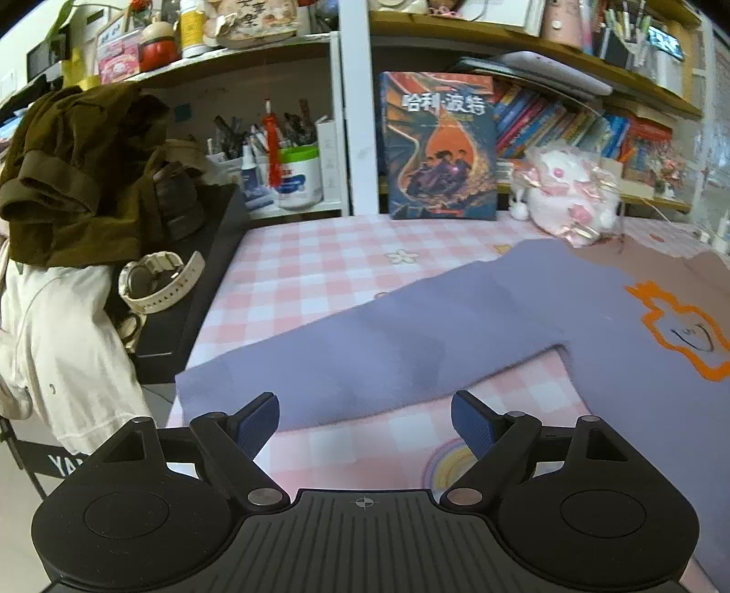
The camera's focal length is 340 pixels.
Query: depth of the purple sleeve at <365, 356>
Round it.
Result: 0.26m
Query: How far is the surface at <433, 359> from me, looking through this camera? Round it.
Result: 0.25m
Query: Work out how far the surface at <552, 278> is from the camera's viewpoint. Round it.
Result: 0.31m
